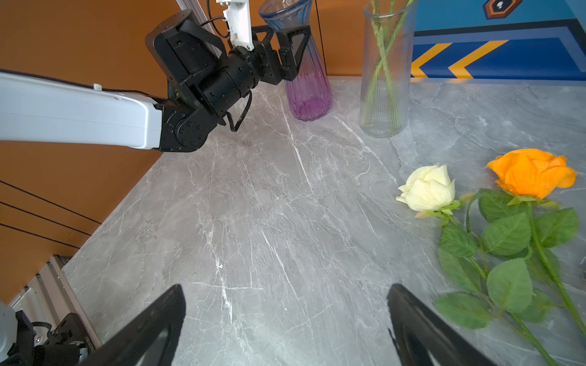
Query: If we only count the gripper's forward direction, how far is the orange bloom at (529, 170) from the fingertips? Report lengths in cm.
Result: 16.6 cm or so.
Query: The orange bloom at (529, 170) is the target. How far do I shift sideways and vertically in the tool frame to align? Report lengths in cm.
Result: The gripper should go 30.5 cm right and 2.1 cm down.
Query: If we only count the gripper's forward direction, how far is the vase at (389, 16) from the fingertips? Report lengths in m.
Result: About 0.266 m.
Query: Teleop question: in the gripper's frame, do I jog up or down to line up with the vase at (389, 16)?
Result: In the gripper frame, pointing straight at the vase at (389, 16) requires the gripper to move up.
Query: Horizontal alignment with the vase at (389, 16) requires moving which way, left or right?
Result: My answer: right.
